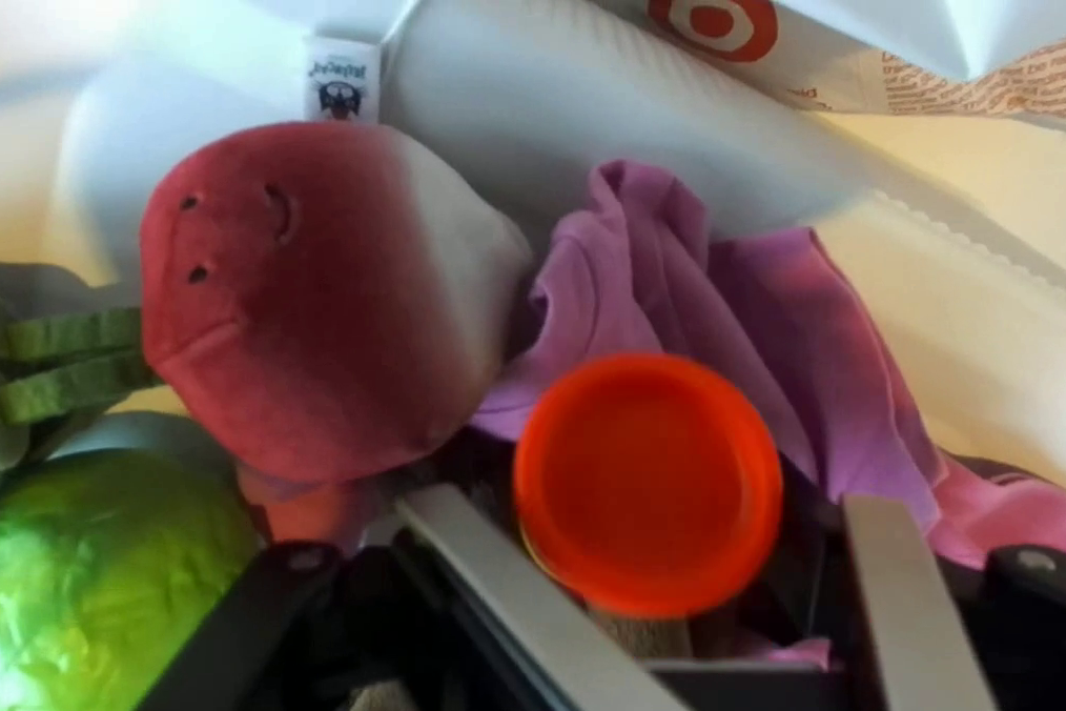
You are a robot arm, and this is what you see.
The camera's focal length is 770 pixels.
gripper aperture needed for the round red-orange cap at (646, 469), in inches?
1.7

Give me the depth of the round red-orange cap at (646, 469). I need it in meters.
0.129

